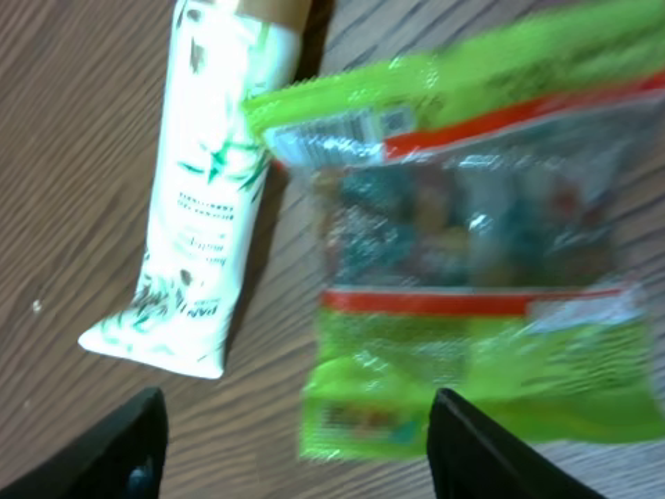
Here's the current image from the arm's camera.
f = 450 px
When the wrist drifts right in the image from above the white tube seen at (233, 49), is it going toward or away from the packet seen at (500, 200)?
toward
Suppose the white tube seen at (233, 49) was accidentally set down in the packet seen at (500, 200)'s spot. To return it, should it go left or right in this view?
left
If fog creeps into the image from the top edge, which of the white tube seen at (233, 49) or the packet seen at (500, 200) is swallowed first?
the white tube
